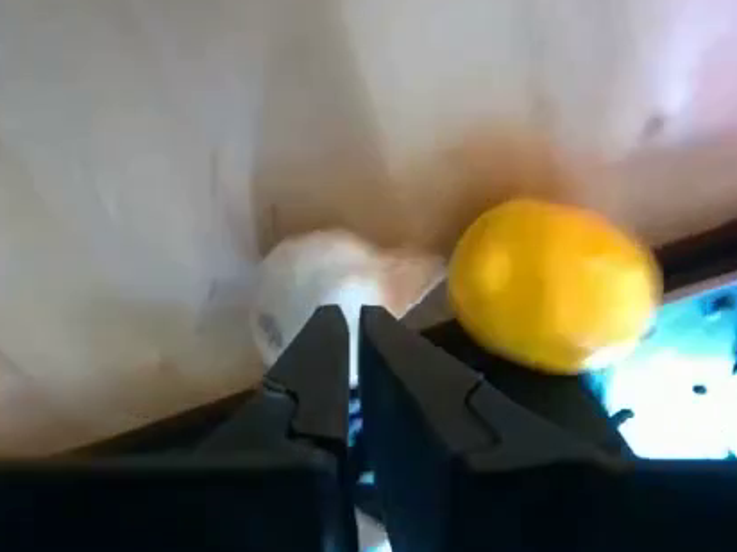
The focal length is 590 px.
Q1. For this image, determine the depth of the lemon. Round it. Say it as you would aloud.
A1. Sixteen centimetres.

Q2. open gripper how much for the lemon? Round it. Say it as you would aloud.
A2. Six centimetres.

